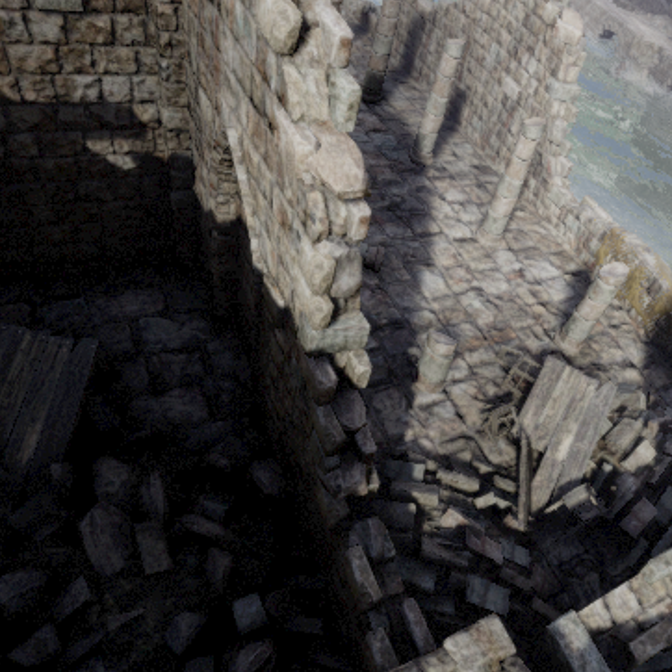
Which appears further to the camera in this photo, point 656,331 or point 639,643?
point 656,331

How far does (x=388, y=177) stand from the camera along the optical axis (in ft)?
53.0

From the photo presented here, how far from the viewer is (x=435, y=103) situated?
1567 centimetres

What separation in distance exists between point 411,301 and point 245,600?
722cm

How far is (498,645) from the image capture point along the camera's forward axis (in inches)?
222

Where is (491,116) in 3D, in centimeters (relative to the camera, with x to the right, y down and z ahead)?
(475, -661, 1761)

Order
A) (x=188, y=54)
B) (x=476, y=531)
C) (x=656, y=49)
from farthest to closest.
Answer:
(x=656, y=49) > (x=188, y=54) > (x=476, y=531)

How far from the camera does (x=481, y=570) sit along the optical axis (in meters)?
8.11

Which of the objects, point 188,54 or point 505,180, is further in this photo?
point 505,180

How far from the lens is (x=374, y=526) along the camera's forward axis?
7.07 m

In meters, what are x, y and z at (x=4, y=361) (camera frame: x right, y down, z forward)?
(-4.52, 0.38, 9.26)

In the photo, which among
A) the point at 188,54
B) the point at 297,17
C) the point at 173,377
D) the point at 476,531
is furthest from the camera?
the point at 173,377

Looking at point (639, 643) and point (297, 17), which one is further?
point (639, 643)

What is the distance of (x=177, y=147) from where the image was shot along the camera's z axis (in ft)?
33.7

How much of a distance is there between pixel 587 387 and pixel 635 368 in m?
2.91

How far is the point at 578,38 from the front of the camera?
560 inches

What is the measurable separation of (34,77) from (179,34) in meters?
2.05

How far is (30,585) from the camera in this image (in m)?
7.19

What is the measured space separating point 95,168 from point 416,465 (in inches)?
274

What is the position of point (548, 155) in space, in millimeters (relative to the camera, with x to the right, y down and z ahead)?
(5894, -4974, 15772)

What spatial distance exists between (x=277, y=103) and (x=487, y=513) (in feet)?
21.4

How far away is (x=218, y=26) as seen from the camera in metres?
7.61

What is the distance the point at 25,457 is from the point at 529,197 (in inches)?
544
